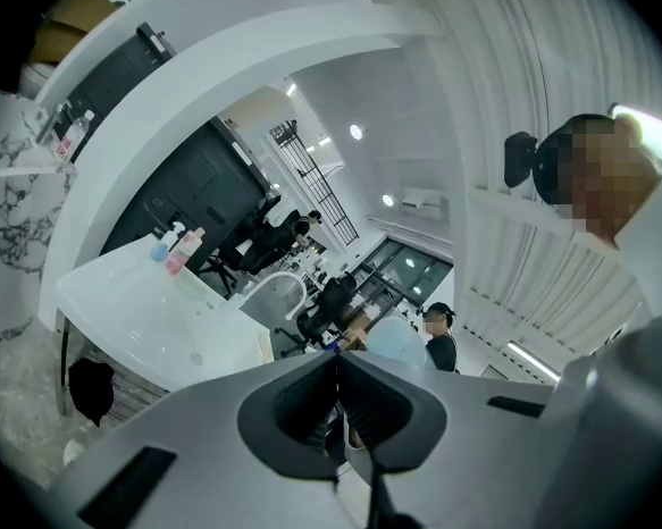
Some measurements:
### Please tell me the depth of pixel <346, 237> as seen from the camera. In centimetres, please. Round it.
767

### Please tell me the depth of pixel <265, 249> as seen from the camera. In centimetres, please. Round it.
162

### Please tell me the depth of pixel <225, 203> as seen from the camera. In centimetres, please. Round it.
77

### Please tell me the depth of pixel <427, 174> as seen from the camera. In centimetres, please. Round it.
421

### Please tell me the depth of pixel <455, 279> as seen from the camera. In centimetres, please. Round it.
226

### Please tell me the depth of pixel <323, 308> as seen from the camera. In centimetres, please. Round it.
183

